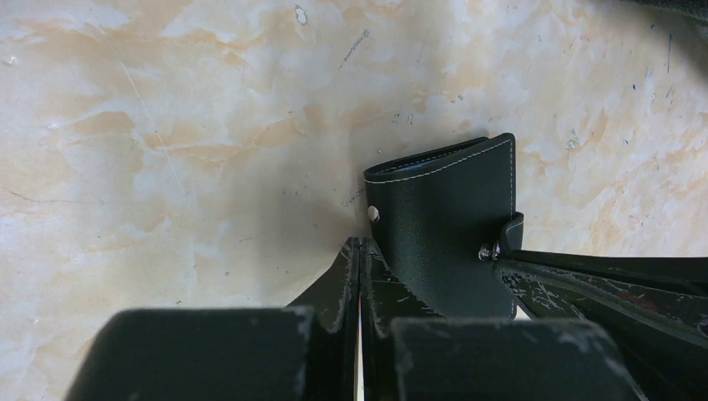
distance camera to the surface at (185,184): 117 mm
the surface at (265,265) depth: 137 mm
depth of the surface at (236,266): 132 mm
the surface at (86,160) ↔ the surface at (661,268) distance: 179 mm
the surface at (393,109) depth estimate: 146 mm
nearer the camera, the surface at (86,160) or the surface at (457,105): the surface at (86,160)
the surface at (661,268) depth (from camera): 114 mm
